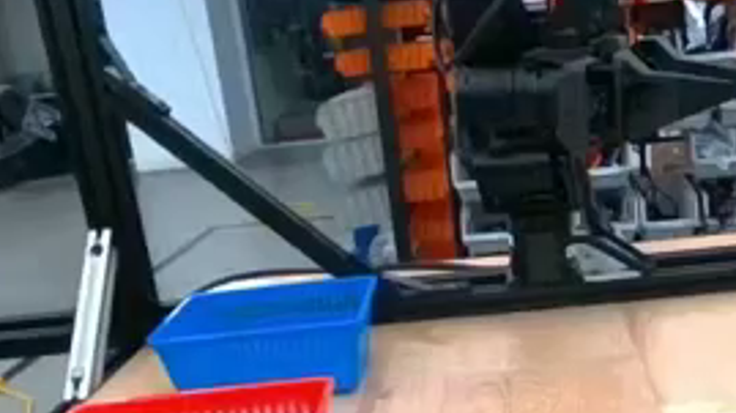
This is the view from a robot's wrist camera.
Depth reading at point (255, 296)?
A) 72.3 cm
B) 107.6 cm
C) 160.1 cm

A) 72.3 cm

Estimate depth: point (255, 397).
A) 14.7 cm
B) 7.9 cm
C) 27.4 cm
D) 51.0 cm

D) 51.0 cm

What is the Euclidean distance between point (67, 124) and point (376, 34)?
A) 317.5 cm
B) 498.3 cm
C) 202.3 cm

C) 202.3 cm

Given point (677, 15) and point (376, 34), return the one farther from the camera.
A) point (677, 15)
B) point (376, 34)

B) point (376, 34)

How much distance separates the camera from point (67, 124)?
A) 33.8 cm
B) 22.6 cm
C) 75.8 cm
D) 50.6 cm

C) 75.8 cm

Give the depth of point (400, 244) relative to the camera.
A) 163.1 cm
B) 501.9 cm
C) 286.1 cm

C) 286.1 cm

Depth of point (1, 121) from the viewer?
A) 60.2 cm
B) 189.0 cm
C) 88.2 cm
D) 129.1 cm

C) 88.2 cm

